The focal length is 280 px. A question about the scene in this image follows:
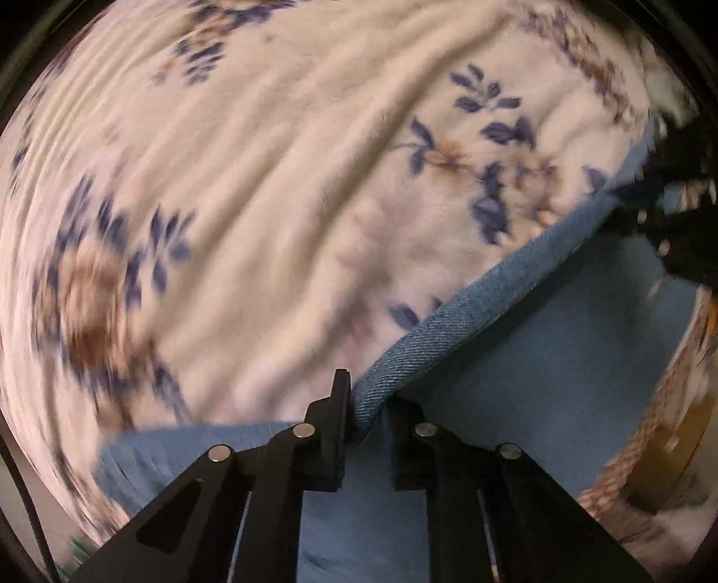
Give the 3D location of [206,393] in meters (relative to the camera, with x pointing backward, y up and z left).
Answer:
(-0.171, -0.066, 0.113)

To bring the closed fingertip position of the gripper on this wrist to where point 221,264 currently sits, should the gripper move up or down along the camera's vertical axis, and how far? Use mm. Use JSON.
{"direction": "up", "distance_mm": 61}

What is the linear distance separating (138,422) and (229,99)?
11.46 inches

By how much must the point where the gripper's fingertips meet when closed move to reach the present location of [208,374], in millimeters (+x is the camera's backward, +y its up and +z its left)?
(-40, -16, 108)

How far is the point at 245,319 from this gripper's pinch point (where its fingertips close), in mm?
89

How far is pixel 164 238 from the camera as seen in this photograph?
16.5 cm

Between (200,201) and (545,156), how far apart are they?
9.64 inches

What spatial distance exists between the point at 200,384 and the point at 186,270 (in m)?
0.083

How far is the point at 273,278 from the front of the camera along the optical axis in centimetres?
16.6

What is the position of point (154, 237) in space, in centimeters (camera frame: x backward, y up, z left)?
(-16.5, 5.1, 16.1)

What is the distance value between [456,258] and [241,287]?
5.29 inches

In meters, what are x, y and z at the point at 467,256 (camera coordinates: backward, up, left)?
(-0.150, 0.027, -0.061)

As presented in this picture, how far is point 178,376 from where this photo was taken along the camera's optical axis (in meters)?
0.171

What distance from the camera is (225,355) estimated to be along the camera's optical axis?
0.171m

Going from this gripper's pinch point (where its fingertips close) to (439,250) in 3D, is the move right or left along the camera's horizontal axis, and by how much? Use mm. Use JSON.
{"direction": "right", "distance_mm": 45}

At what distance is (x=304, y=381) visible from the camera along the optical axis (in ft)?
0.541

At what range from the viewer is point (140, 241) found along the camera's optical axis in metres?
0.164

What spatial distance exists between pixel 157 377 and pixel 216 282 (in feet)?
0.328

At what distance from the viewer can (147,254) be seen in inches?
6.52

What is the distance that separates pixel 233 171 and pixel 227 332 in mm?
114

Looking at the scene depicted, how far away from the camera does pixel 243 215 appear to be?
166 mm

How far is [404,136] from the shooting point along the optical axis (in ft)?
0.515
